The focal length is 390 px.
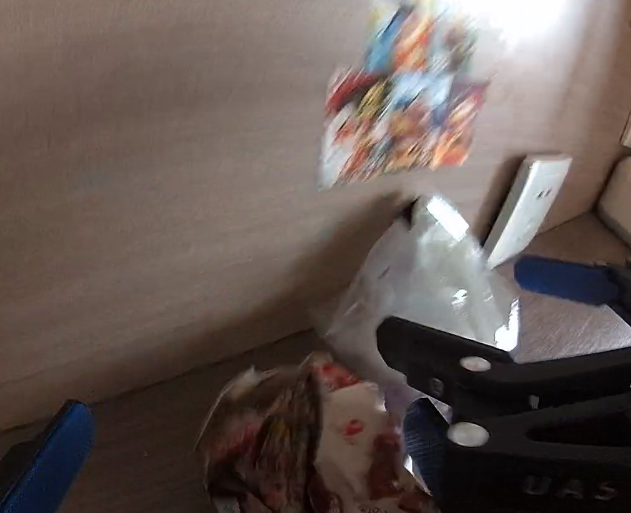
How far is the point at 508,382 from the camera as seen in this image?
0.080m

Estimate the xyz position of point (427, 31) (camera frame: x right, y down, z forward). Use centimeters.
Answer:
(4.0, -7.3, 10.7)

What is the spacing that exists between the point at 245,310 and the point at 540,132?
19.3 centimetres

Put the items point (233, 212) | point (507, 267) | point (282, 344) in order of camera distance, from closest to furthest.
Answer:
point (233, 212)
point (282, 344)
point (507, 267)

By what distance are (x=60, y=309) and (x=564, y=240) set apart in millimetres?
388

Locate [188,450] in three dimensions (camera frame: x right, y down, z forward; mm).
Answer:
(-46, 72, 125)

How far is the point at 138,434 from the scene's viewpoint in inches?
4.90

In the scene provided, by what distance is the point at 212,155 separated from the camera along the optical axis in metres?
0.096

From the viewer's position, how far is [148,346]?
0.126 meters

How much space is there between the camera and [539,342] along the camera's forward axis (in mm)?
207

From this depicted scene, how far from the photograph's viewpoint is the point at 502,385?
0.264 ft

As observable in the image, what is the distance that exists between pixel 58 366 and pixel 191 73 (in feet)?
0.339

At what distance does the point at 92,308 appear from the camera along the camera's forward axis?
101 millimetres

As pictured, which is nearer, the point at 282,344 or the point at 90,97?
the point at 90,97

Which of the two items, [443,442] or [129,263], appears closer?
[443,442]

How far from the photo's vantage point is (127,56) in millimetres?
67

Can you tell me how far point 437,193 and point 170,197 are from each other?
0.118m
